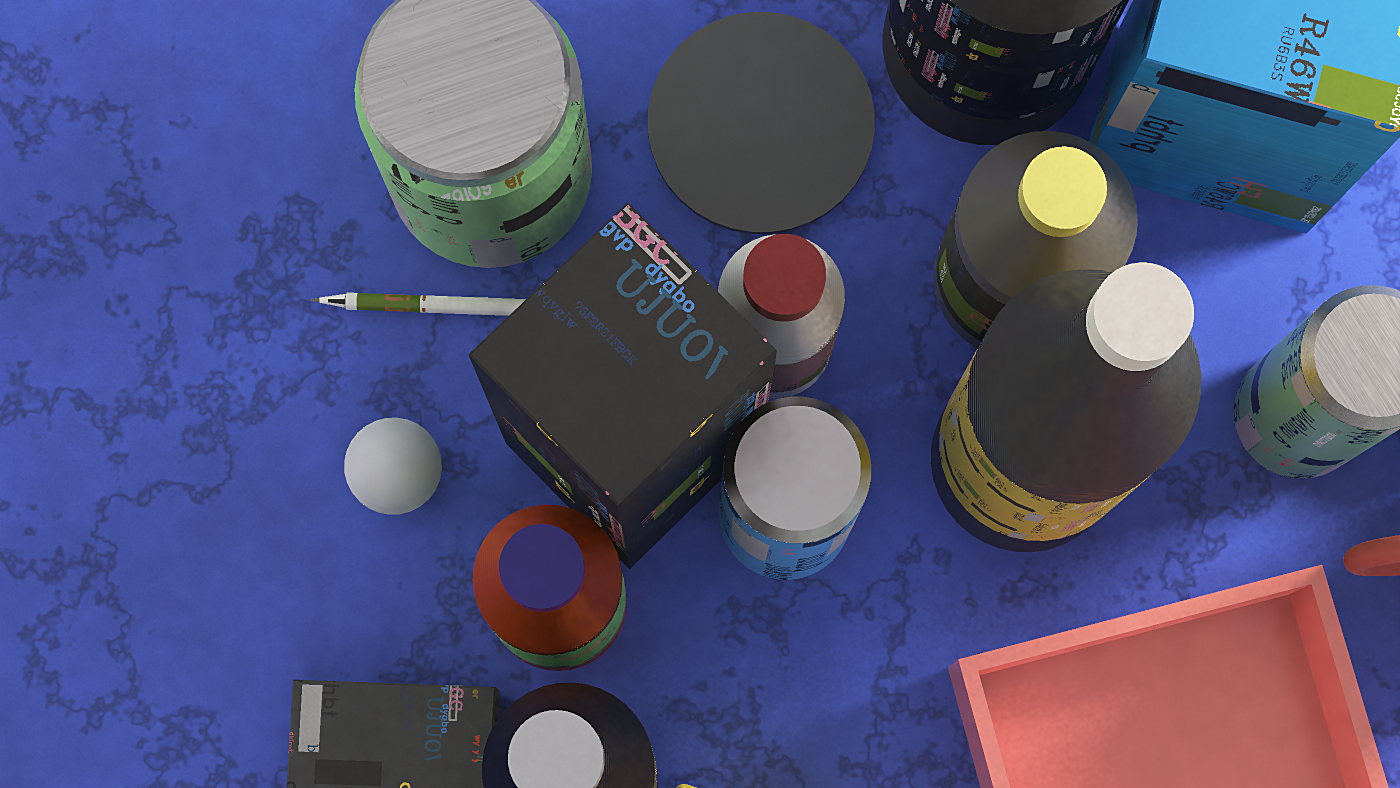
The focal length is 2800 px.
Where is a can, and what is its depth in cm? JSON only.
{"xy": [1325, 386], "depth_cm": 100.2}
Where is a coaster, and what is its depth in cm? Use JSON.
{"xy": [761, 122], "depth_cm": 115.1}
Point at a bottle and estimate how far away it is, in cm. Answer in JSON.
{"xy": [788, 304], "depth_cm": 101.2}
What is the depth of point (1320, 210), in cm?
111.1
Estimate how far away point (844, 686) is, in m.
1.12
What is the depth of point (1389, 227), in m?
1.15
